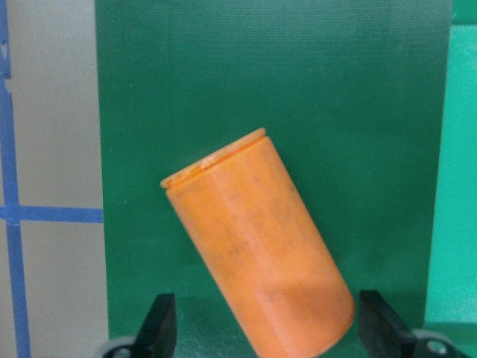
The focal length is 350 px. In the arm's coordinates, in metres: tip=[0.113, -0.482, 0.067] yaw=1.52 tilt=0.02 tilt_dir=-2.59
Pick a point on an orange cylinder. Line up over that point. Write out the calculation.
Orange cylinder: at (235, 201)
Going straight down, the gripper lands at: (265, 303)
Error right in the image ≈ -0.012 m
Error up in the image ≈ 0.052 m
Image right, in the arm's axes = (cos(yaw), sin(yaw)) = (cos(1.52), sin(1.52)) = (0.051, 0.999)
Image up, in the arm's axes = (-sin(yaw), cos(yaw)) = (-0.999, 0.051)
Move = error right × image right + error up × image up = -0.012 × (0.051, 0.999) + 0.052 × (-0.999, 0.051) = (-0.053, -0.009) m
Target = tip + move = (0.113, -0.482) + (-0.053, -0.009) = (0.060, -0.491) m
Distance to move = √((-0.053)² + (-0.009)²) = 0.054 m
Lined up before moving (within 0.02 m)? 0.054 ≥ 0.02, so no
